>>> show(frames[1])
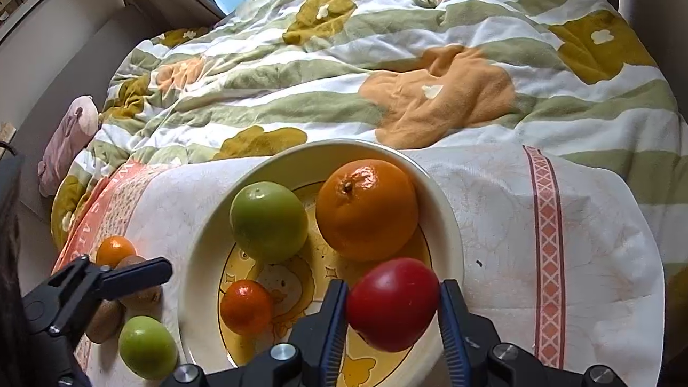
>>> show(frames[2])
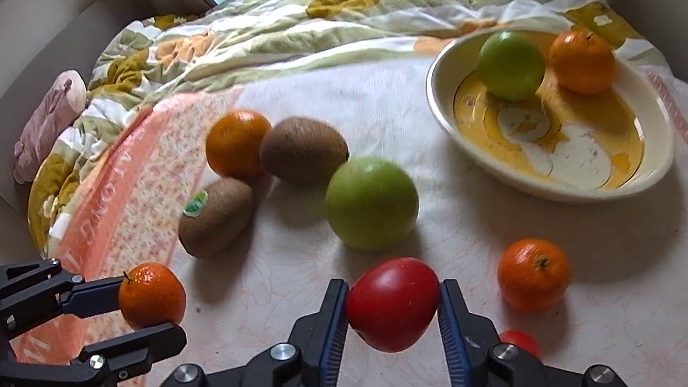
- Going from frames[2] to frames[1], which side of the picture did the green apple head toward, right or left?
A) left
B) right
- A
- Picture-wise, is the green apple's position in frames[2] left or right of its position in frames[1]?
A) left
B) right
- B
